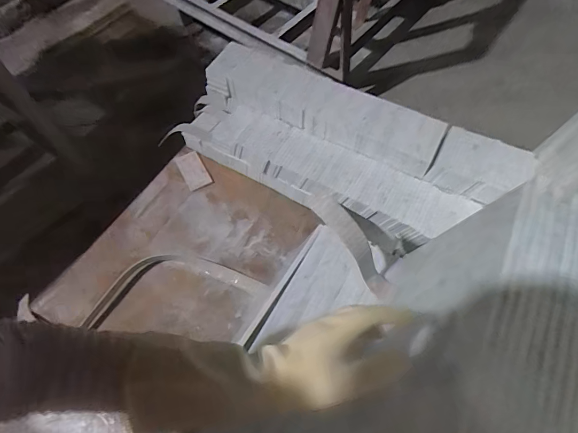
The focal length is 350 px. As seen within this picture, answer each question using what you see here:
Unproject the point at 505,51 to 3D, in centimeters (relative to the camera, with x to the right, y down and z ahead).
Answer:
(93.9, -71.8, 150.5)

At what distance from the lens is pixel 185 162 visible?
1.103 metres

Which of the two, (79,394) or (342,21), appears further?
(342,21)

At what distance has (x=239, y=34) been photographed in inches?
61.64

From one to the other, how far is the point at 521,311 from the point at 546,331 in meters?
0.026

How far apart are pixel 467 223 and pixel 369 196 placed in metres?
0.450

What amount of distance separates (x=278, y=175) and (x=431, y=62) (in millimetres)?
1092

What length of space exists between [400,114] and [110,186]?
41.58 inches

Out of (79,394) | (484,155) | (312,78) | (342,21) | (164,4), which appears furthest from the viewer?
(164,4)

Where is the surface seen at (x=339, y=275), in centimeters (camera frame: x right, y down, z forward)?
(9.7, 11.3, 66.4)

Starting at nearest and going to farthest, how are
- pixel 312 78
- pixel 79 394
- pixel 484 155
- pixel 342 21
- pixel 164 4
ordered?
pixel 79 394 < pixel 484 155 < pixel 312 78 < pixel 342 21 < pixel 164 4

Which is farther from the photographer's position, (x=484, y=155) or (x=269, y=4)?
(x=269, y=4)

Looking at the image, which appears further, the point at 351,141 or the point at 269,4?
the point at 269,4

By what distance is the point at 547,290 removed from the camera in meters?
0.340

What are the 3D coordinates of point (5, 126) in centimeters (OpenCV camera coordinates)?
(-112.8, -36.0, 137.7)

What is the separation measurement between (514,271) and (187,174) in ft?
3.104

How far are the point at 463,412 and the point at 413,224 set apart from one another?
2.052ft

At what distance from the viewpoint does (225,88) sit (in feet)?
3.406

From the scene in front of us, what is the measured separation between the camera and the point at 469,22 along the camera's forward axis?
5.619ft

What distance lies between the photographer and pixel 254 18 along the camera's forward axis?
1672mm

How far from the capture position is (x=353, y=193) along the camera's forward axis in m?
0.922

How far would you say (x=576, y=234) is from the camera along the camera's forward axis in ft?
1.224

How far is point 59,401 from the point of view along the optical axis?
28.9cm
